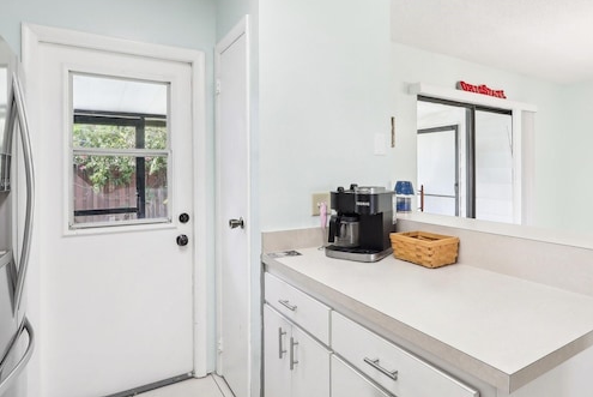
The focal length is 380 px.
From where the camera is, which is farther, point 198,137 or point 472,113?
point 472,113

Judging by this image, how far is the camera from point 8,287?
1.37m

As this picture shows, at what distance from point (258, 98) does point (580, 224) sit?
455 cm

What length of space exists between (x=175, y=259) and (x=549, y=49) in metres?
3.52

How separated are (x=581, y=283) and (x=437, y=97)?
8.31ft

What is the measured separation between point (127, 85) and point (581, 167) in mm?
4933

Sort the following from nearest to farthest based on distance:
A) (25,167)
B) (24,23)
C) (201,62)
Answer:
(25,167)
(24,23)
(201,62)

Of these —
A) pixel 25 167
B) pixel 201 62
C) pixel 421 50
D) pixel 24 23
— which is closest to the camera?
pixel 25 167

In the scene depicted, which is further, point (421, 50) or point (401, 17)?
point (421, 50)

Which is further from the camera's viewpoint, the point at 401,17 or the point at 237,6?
the point at 401,17

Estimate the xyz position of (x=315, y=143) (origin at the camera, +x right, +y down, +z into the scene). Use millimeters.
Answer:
(104, -287, 1931)

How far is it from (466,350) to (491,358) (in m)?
0.05

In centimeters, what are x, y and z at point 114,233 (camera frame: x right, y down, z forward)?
(-102, 19, 222)

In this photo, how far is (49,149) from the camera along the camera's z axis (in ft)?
6.76

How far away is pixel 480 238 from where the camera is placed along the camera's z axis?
1.52m

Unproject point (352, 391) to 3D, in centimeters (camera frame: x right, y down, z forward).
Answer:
(18, 62, 122)

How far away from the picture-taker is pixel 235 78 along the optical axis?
2.05m

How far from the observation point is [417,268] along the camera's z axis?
1554 millimetres

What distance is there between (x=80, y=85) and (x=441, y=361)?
2189mm

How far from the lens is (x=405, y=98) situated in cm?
319

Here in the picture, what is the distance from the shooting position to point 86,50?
2101 millimetres

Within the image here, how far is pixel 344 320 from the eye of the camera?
127 cm

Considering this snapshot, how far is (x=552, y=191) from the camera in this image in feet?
14.4
